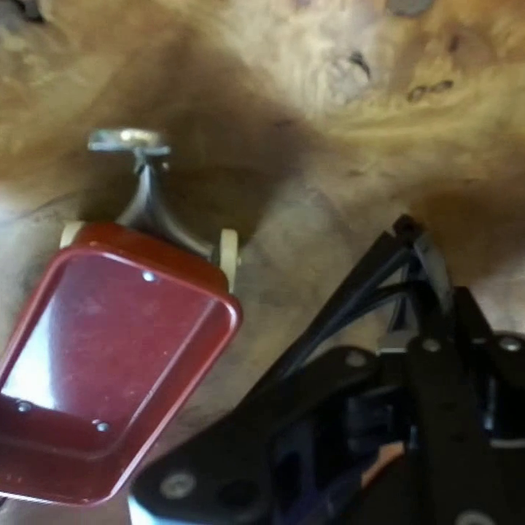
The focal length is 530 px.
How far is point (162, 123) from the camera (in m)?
0.14
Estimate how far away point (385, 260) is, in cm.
14.9
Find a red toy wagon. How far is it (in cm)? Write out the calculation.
Location: (106, 358)
Endpoints: (30, 297), (204, 374)
Span in the image = √((204 - 30)² + (374 - 297)²) = 190 px
Actual span ≈ 5.1 cm
Depth = focal length × actual span / span in the image = 530 × 5.1 / 190 = 14.2 cm
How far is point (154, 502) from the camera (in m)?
0.08
